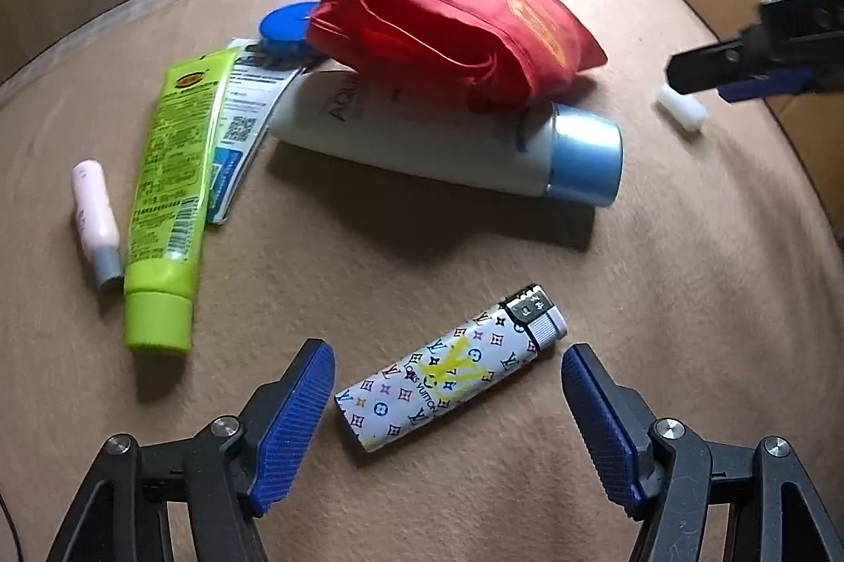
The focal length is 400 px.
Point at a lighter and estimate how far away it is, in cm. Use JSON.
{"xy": [451, 371], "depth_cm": 12.4}
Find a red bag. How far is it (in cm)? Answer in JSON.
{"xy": [447, 36], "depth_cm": 11.9}
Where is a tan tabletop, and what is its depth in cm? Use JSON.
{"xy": [675, 251], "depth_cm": 16.1}
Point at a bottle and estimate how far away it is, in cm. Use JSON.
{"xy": [447, 133], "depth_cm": 14.4}
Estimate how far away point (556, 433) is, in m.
0.129
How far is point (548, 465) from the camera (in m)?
0.124
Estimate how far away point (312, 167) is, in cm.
16.3
